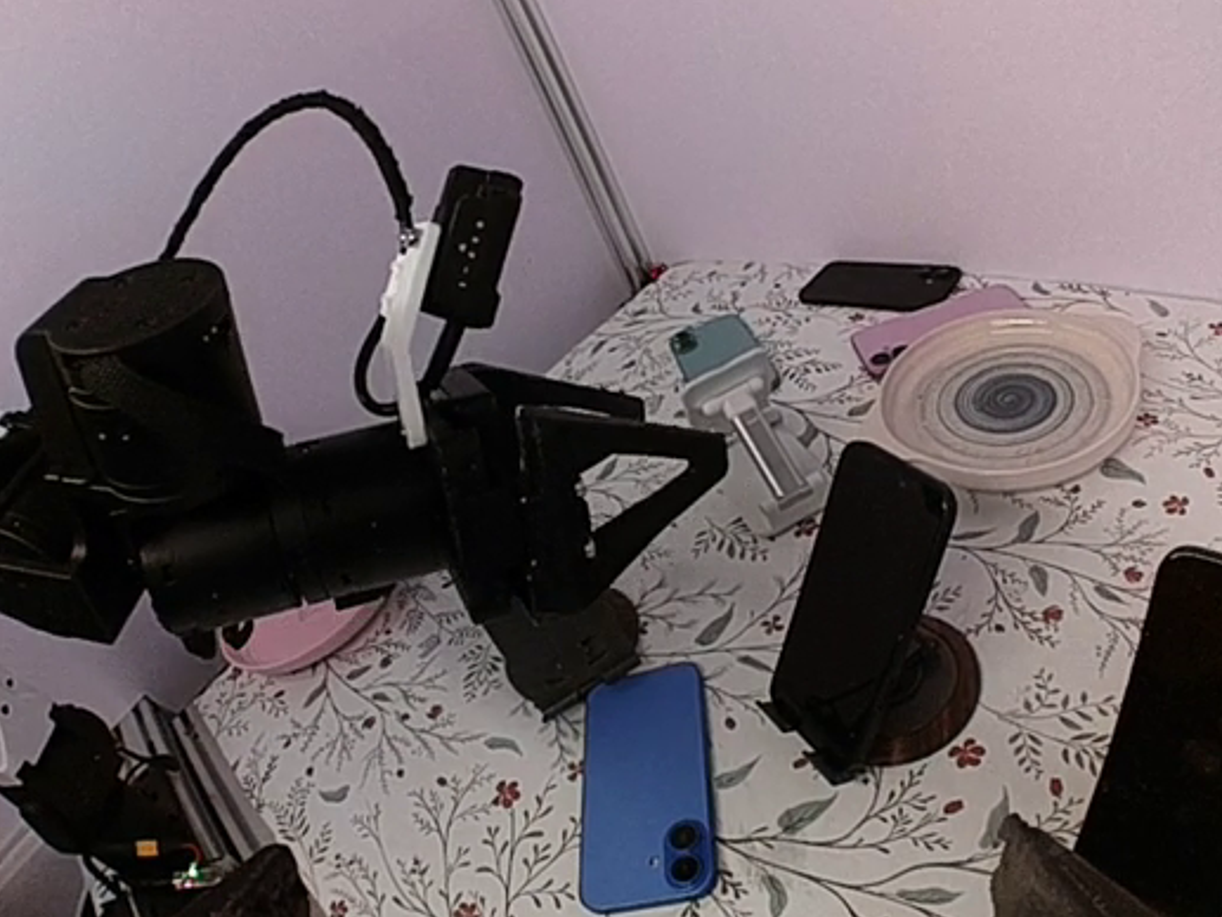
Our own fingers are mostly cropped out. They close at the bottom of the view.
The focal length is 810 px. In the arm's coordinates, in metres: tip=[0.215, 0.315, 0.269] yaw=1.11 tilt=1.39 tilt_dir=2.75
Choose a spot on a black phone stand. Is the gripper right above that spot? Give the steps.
Black phone stand: pixel (934, 700)
Going straight down, the gripper lands: below the image
Gap right in the image ≈ 0.055 m
Gap up in the image ≈ 0.190 m
Image right, in the arm's axes = (cos(yaw), sin(yaw)) = (cos(1.11), sin(1.11)) = (0.445, 0.896)
Image up, in the arm's axes = (-sin(yaw), cos(yaw)) = (-0.896, 0.445)
Move = gap right × image right + gap up × image up = 0.055 × (0.445, 0.896) + 0.190 × (-0.896, 0.445) = (-0.146, 0.134) m
Target = tip + move = (0.215, 0.315) + (-0.146, 0.134) = (0.069, 0.449) m
Length of the move = √((-0.146)² + 0.134²) = 0.198 m
Lined up (within 0.02 m)? 0.198 ≥ 0.02, so no
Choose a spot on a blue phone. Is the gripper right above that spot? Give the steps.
Blue phone: pixel (646, 807)
Going straight down, the gripper lands: below the image
Gap right in the image ≈ -0.100 m
Gap up in the image ≈ 0.172 m
Image right, in the arm's axes = (cos(yaw), sin(yaw)) = (cos(1.11), sin(1.11)) = (0.445, 0.896)
Image up, in the arm's axes = (-sin(yaw), cos(yaw)) = (-0.896, 0.445)
Move = gap right × image right + gap up × image up = -0.100 × (0.445, 0.896) + 0.172 × (-0.896, 0.445) = (-0.199, -0.013) m
Target = tip + move = (0.215, 0.315) + (-0.199, -0.013) = (0.016, 0.302) m
Length of the move = √((-0.199)² + (-0.013)²) = 0.199 m
Lined up (within 0.02 m)? 0.199 ≥ 0.02, so no
